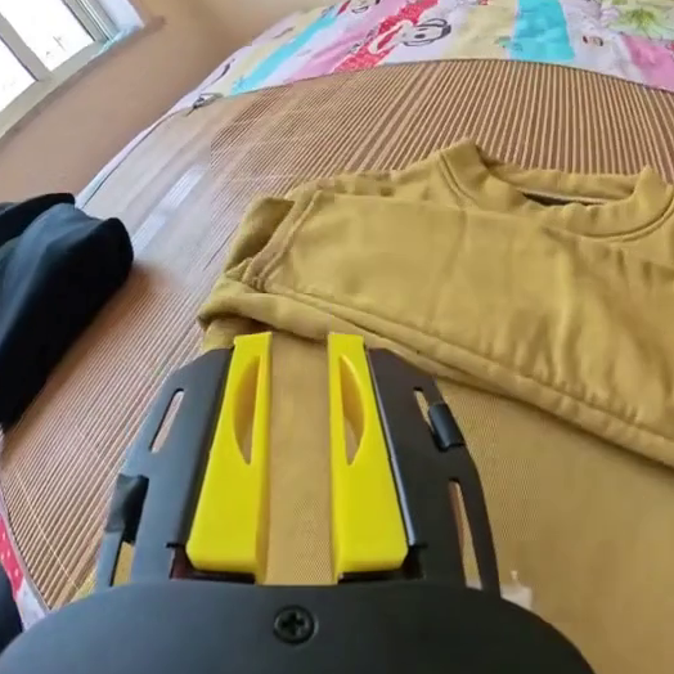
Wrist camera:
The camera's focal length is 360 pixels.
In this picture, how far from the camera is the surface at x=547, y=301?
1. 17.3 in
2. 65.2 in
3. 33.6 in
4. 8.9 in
4.
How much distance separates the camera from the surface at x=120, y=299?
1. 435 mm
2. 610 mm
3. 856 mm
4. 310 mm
1.
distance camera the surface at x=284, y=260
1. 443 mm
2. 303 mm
2.
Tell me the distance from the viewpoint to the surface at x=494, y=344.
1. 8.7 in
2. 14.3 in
1.
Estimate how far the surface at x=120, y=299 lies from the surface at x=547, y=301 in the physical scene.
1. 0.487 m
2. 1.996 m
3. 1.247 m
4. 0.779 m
1.
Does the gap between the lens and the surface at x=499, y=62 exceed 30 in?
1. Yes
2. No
2.
